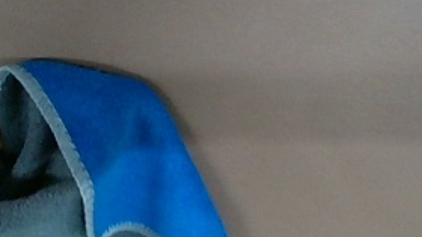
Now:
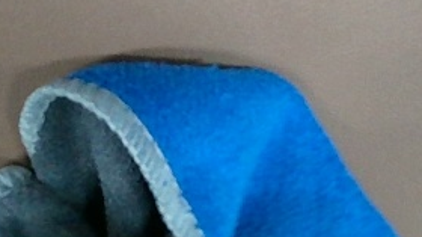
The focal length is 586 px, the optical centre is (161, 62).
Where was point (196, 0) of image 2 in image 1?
[93, 53]
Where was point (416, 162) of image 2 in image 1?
[223, 157]
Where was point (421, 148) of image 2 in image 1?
[224, 149]
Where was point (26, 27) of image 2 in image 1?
[9, 56]
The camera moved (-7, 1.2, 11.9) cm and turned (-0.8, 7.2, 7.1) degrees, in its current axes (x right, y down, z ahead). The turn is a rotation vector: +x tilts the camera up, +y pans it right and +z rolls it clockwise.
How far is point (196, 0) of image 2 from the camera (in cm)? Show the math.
Same point in image 1: (93, 53)
Lens distortion: small
Without the rotation = (93, 53) rotated by (0.8, -7.2, -7.1) degrees = (16, 58)
Parallax in x = 16 - 196 = -180 px
Pixels from centre = 16 - 161 = -145 px
Depth = (focal length · move right - pixels from centre · move ahead) / parallax = (586 · (-7) - (-145) · 11.9) / (-180) = (-4102 - (-1725.5)) / (-180) = -2376.5 / (-180) = 13.2 cm
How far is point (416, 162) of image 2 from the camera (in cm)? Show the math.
Same point in image 1: (223, 157)
Lens distortion: small
Without the rotation = (223, 157) rotated by (0.8, -7.2, -7.1) degrees = (160, 144)
Parallax in x = 160 - 416 = -256 px
Pixels from centre = 160 - 161 = -1 px
Depth = (focal length · move right - pixels from centre · move ahead) / parallax = (586 · (-7) - (-1) · 11.9) / (-256) = (-4102 - (-11.9)) / (-256) = -4090.1 / (-256) = 16.0 cm
